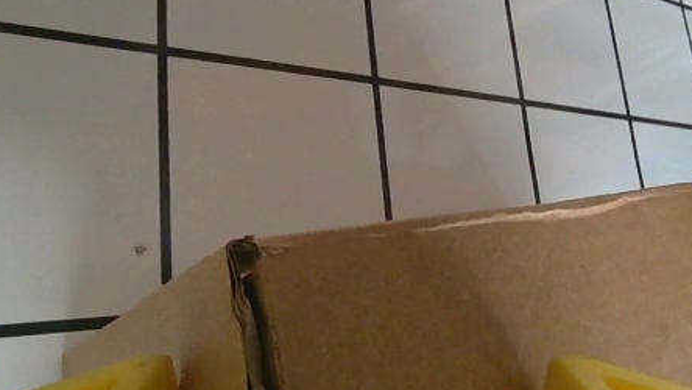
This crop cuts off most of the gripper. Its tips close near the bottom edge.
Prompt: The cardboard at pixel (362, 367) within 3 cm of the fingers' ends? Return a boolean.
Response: True

